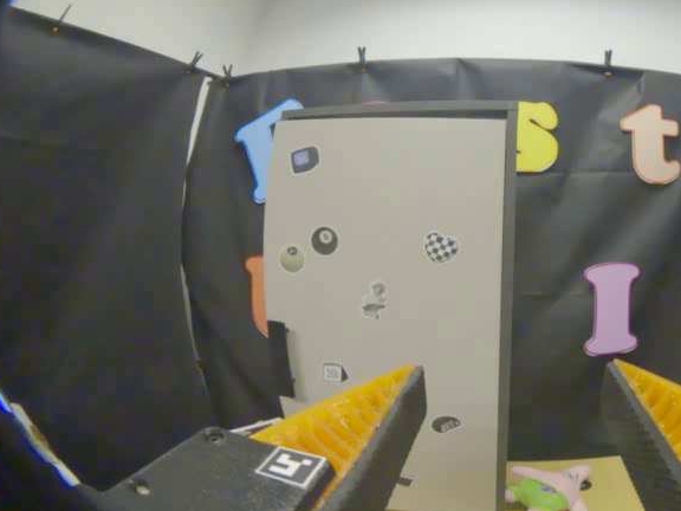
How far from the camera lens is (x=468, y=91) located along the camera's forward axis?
0.994 metres

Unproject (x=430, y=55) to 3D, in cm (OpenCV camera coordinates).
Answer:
(23.0, -72.7, 106.2)

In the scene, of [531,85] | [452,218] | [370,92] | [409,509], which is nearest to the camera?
[452,218]

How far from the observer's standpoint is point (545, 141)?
93.0cm

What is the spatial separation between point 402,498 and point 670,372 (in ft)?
2.982

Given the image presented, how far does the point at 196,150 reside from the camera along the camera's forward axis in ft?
4.482

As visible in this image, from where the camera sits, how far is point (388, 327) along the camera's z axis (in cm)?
57.3

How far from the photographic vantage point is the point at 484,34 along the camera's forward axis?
1.113 metres

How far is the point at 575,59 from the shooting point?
0.959 m

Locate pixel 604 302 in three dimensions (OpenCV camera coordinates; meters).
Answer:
(0.718, 0.166, 0.889)

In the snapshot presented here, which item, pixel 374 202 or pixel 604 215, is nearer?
pixel 374 202

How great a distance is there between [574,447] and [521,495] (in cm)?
45.5

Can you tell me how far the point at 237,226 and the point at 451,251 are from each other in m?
0.950

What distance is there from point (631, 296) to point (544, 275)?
0.911 ft

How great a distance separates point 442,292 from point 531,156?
2.206 ft

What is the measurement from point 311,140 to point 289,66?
3.088ft

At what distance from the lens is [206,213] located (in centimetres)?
134.0

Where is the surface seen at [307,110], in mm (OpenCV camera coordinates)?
(-74, -278, 635)

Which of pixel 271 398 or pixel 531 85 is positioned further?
pixel 271 398

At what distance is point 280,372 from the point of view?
66.4cm

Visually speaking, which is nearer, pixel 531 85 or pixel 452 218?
pixel 452 218

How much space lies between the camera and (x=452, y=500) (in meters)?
0.582

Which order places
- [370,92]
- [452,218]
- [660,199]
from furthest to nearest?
[370,92], [660,199], [452,218]
